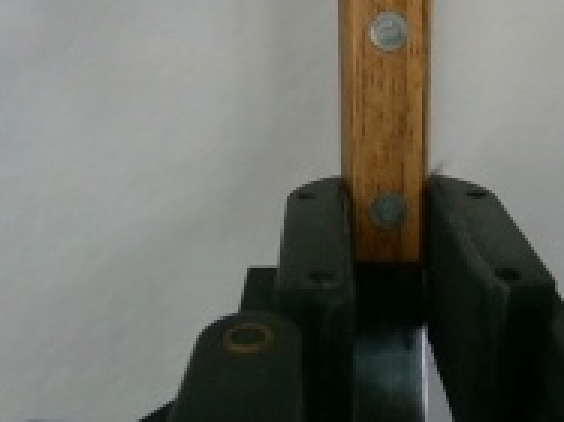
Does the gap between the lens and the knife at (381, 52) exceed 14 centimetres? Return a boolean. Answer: False
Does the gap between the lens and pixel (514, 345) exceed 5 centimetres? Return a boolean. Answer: True
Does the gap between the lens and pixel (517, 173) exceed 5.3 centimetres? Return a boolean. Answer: True
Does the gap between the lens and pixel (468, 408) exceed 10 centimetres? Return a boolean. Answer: False
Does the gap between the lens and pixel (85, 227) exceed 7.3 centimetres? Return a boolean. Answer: True
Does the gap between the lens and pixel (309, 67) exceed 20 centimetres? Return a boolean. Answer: False
